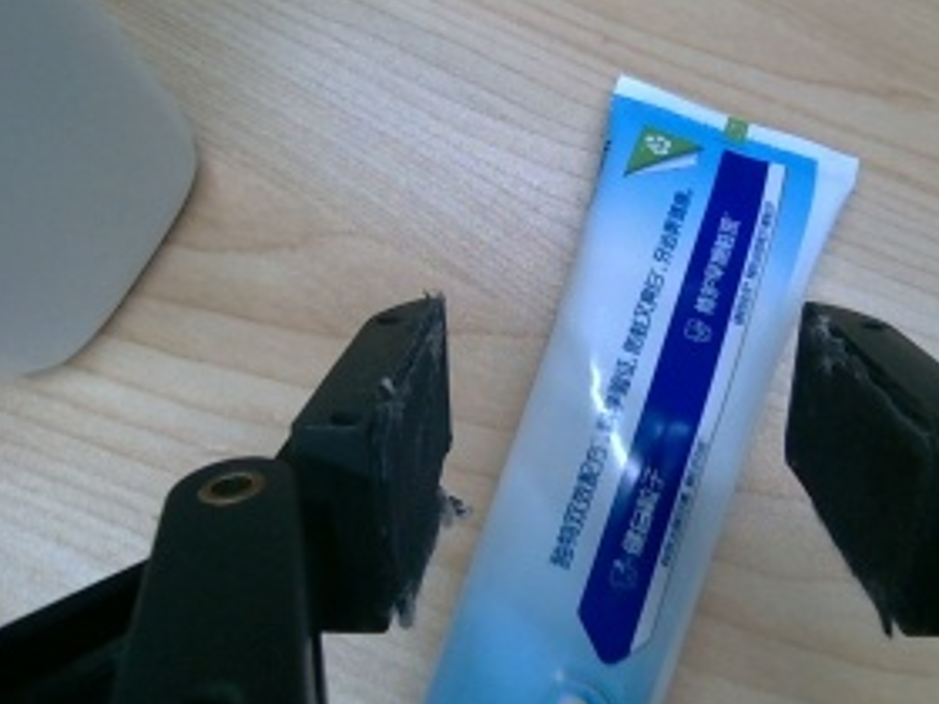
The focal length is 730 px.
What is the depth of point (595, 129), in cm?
17.5
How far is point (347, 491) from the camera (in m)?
0.07
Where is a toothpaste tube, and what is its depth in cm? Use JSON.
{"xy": [719, 199], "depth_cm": 15.4}
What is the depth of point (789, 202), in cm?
15.6
